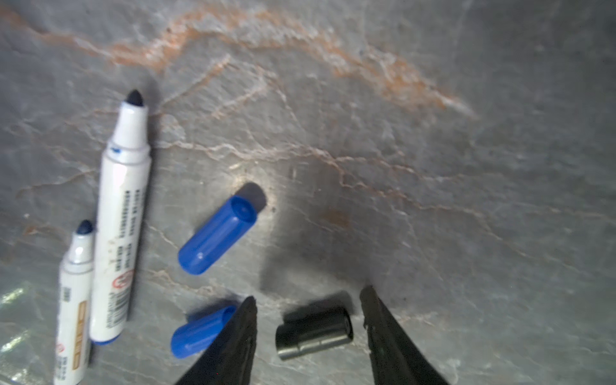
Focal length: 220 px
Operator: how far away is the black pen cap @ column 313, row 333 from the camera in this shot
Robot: 9.9 cm
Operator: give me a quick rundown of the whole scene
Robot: Two uncapped white markers lie on the left of a dark grey surface with rusty, pale veins. Two blue caps lie to the right of them. A small black object sits between the dark gripper fingers at the bottom.
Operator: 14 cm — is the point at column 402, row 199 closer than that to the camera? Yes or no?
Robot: Yes
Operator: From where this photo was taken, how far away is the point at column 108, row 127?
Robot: 8.3 cm
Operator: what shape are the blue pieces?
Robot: Roughly cylindrical
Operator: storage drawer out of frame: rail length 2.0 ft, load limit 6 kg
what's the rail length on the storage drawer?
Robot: The storage drawer's rail length is 2.0 ft.
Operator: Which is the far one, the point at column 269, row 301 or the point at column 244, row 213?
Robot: The point at column 269, row 301
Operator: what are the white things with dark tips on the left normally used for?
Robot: Writing or drawing
